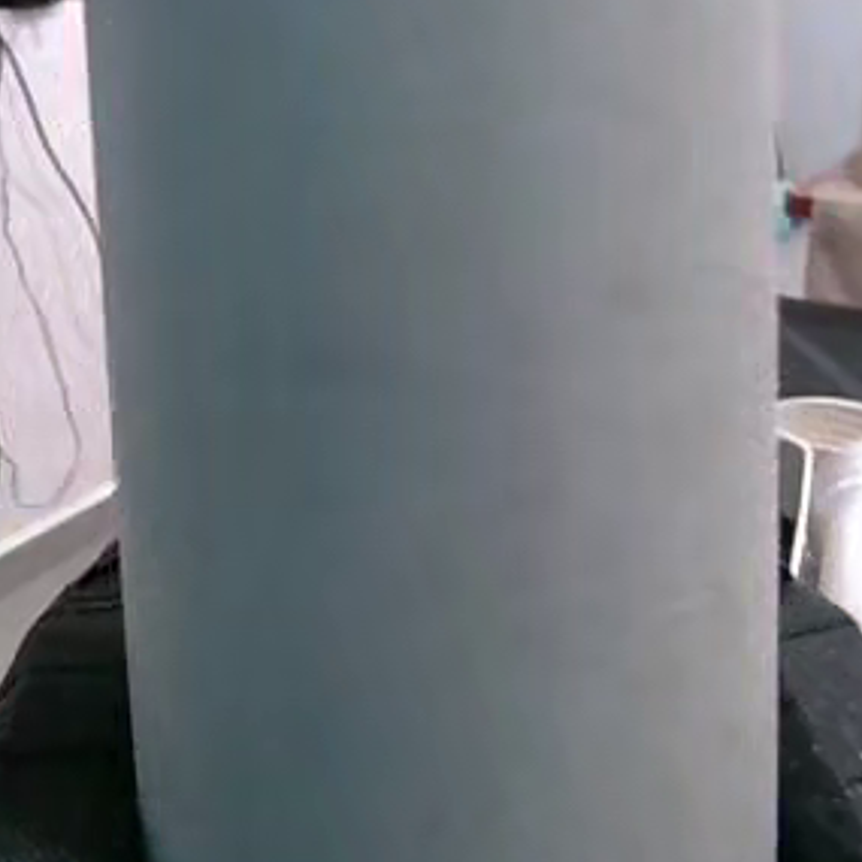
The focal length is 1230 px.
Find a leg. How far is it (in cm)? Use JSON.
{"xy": [427, 343], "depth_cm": 5.7}
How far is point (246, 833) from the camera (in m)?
0.06
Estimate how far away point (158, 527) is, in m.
0.06
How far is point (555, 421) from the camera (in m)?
0.06
